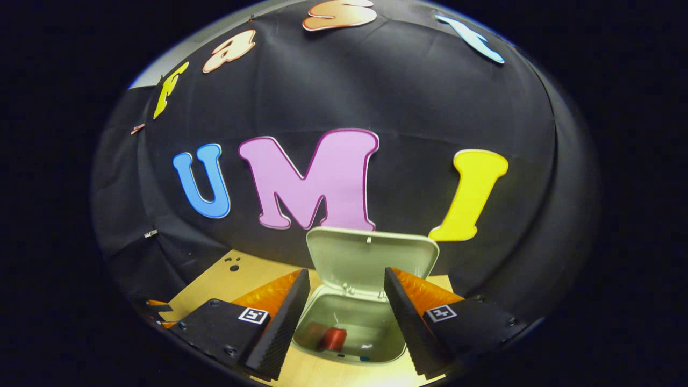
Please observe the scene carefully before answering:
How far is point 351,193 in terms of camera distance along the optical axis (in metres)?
0.40

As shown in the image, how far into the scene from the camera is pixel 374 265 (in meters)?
0.24

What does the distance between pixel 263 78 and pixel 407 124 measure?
0.36 m

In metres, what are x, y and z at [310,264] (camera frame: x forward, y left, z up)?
(0.654, 0.132, -0.302)

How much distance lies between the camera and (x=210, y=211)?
53.5 cm

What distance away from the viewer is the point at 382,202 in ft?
1.32

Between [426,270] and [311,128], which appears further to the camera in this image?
[311,128]

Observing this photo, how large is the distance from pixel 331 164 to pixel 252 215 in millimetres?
338

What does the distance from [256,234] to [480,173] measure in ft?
2.36

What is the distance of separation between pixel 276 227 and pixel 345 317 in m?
0.37

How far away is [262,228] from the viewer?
21.33 inches

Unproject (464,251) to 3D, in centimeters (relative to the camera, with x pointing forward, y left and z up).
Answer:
(43.4, -38.7, -18.9)

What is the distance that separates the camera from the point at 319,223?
18.63 inches

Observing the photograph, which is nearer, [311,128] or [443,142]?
[443,142]

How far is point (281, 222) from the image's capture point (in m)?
0.50

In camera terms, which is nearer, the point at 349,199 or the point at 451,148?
the point at 451,148

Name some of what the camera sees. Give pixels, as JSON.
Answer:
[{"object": "pale green plastic bin", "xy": [371, 344]}, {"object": "red metal can", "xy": [334, 338]}]

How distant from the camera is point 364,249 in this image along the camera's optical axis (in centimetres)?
22.5
